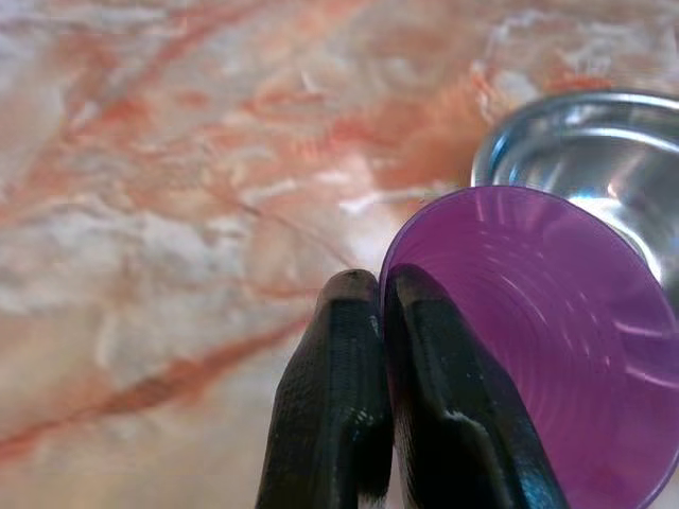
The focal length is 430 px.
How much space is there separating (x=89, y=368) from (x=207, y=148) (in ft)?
0.514

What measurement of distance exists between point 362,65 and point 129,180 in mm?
193

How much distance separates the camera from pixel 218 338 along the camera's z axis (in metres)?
0.213

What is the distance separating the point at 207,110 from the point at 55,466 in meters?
0.239

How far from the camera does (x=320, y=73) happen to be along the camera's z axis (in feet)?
1.101

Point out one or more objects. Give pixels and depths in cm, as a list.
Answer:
- cup [529,339]: 12.7 cm

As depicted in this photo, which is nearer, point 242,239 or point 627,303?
point 627,303

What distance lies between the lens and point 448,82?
322 millimetres

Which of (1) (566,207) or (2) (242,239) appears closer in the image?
(1) (566,207)

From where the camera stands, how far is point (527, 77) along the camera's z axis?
32.0cm

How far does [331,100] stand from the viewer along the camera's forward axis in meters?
0.317

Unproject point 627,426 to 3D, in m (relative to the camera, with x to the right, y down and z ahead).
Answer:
(0.066, 0.040, 0.100)

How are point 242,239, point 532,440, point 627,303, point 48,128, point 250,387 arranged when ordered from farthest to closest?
1. point 48,128
2. point 242,239
3. point 250,387
4. point 627,303
5. point 532,440

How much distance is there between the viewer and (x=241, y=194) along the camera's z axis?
268mm

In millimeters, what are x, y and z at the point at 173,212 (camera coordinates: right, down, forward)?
(-104, -26, 262)

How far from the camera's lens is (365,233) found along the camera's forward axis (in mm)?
245

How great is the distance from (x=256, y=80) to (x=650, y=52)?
1.008 ft

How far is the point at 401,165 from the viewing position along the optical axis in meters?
0.274
